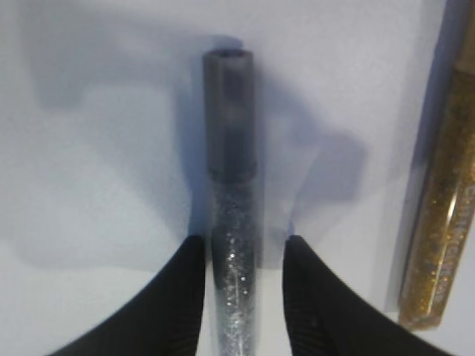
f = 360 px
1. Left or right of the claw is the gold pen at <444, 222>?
right
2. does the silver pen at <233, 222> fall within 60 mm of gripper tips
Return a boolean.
true
